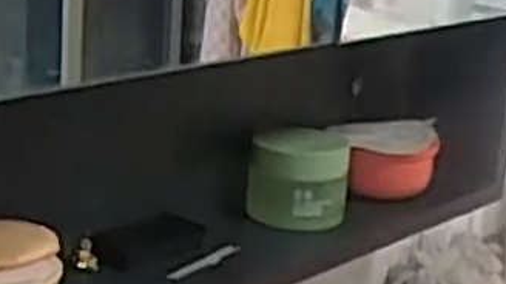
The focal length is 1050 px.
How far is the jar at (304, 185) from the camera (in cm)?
66.0
